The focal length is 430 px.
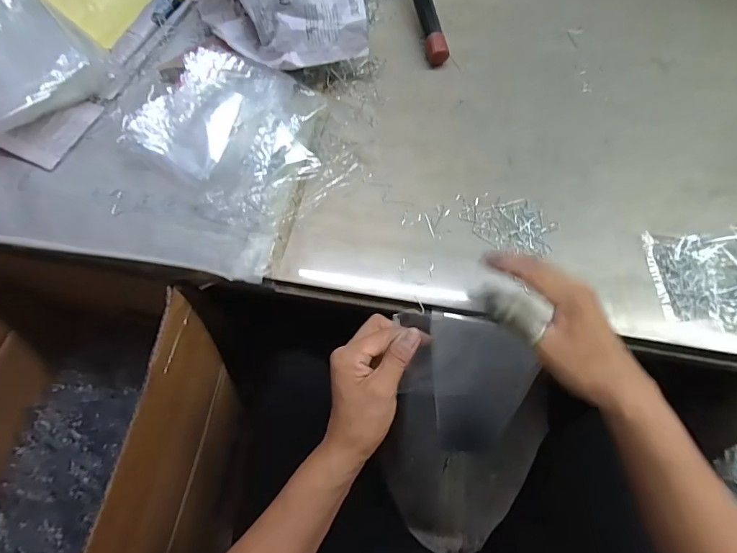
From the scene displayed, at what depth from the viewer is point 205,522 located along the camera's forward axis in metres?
0.589

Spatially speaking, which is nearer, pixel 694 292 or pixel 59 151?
pixel 694 292

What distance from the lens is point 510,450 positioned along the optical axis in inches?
40.92

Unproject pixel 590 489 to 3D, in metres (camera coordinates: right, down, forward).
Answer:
(0.280, 0.267, 0.521)

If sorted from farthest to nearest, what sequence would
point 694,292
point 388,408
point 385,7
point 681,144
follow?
1. point 385,7
2. point 681,144
3. point 694,292
4. point 388,408

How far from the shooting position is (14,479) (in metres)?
0.653

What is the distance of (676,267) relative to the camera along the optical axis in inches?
16.39

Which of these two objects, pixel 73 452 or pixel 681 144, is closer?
pixel 681 144

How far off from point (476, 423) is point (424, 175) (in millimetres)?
283

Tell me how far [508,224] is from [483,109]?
0.551 ft

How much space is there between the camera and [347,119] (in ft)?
1.748

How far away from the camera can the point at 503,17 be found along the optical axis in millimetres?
579

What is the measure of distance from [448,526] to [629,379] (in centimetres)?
86.2

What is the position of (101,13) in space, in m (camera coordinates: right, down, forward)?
(-0.375, -0.372, 0.621)

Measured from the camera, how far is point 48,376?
0.706 m

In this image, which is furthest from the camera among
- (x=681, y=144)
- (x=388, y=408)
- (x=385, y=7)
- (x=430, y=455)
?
(x=430, y=455)

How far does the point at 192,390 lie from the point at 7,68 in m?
0.457

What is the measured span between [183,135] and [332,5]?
0.238 m

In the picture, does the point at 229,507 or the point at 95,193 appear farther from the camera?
the point at 229,507

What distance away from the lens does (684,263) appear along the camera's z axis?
1.368ft

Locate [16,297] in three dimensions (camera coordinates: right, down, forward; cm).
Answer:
(-51.6, 3.2, 65.3)

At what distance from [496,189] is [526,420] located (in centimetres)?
72.5

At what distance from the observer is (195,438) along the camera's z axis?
536 millimetres
